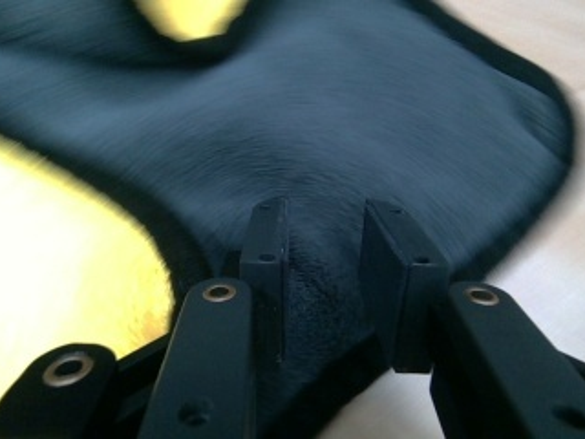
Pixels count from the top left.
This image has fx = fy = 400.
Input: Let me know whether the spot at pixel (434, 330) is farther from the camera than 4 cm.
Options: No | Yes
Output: Yes
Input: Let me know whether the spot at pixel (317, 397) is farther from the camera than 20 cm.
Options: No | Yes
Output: No
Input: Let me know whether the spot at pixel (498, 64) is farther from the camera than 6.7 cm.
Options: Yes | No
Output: Yes
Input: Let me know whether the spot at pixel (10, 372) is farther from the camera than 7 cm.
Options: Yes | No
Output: Yes
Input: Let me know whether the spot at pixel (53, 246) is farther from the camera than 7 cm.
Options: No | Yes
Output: Yes
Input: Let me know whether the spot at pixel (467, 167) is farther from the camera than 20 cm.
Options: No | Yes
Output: No
